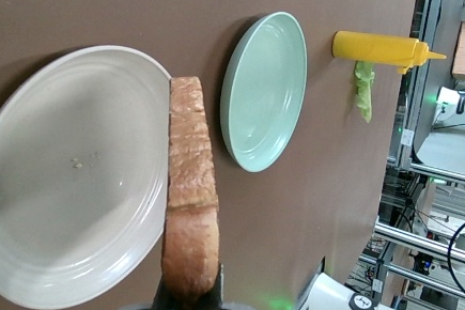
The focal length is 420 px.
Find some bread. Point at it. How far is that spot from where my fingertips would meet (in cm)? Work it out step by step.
Where the fingertips would meet: at (191, 286), depth ≈ 16.4 cm
Bread: at (190, 226), depth ≈ 14.0 cm
Ahead = object depth - fingertip depth = 14.0 - 16.4 = -2.4 cm
Right of the fingertips ≈ 0.1 cm
Down from the fingertips ≈ -3.0 cm
Distance = sqrt(ahead^2 + right^2 + down^2) = sqrt((-2.4)^2 + 0.1^2 + (-3.0)^2) = 3.8 cm
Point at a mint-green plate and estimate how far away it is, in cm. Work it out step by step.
Location: (264, 81)
Edges: (248, 170), (277, 13)
Span in pixels = sqrt((277 - 248)^2 + (170 - 13)^2) = 160 px
Physical span ≈ 19.2 cm
Depth = focal length * physical span / span in pixels = 420 * 19.2 / 160 = 50.4 cm
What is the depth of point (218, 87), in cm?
45.8
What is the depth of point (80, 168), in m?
0.315
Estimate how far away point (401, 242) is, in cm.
155.5
